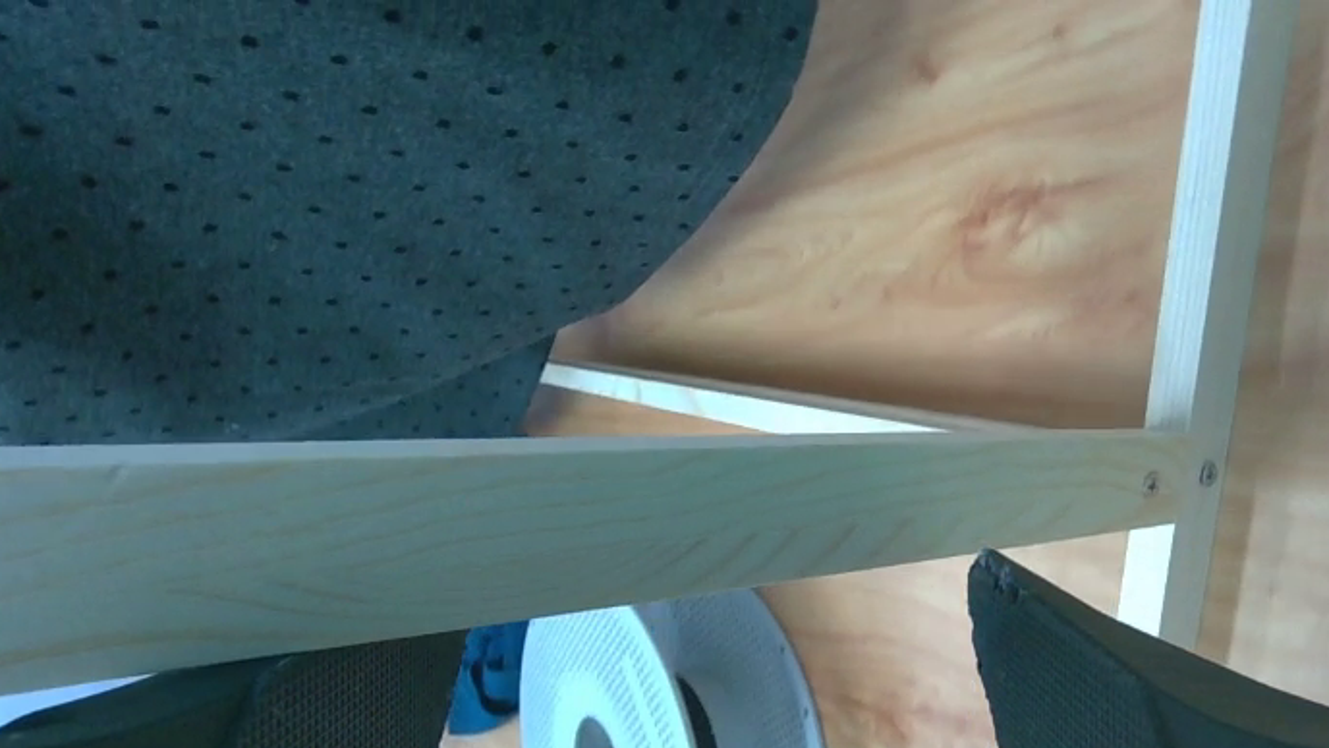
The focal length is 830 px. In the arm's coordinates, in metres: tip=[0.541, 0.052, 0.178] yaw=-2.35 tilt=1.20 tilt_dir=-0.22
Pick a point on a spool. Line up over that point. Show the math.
Spool: pixel (671, 725)
Spot straight below the gripper: (1114, 544)
Error right in the picture ≈ -0.172 m
Error up in the picture ≈ -0.081 m
Picture right, in the arm's axes = (cos(yaw), sin(yaw)) = (cos(-2.35), sin(-2.35)) = (-0.703, -0.711)
Picture up, in the arm's axes = (-sin(yaw), cos(yaw)) = (0.711, -0.703)
Move = error right × picture right + error up × picture up = -0.172 × (-0.703, -0.711) + (-0.081) × (0.711, -0.703) = (0.063, 0.179) m
New position = tip + move = (0.541, 0.052) + (0.063, 0.179) = (0.604, 0.231) m
Length of the move = √(0.063² + 0.179²) = 0.190 m
Lined up before moving (within 0.02 m)? 0.190 ≥ 0.02, so no
